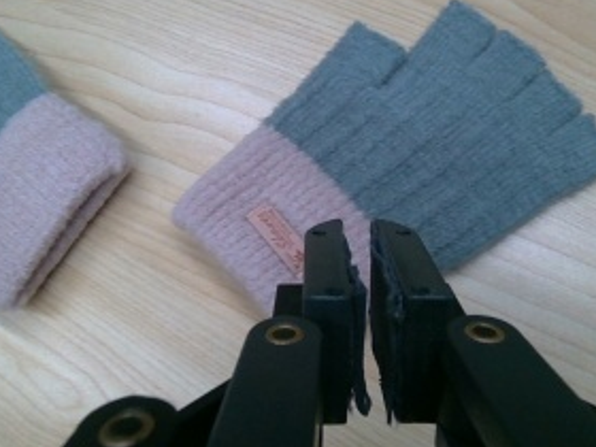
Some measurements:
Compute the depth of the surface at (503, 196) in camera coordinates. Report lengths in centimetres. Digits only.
17.5
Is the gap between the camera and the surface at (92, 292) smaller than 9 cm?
no
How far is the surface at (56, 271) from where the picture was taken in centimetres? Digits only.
19.1
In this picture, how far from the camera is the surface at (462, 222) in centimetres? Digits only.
17.5
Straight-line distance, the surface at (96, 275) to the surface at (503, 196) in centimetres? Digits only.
16.3
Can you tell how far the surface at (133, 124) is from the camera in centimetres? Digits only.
20.7
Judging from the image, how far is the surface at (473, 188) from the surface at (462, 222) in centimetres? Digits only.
1.4
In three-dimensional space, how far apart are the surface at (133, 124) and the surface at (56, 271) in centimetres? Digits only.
7.0
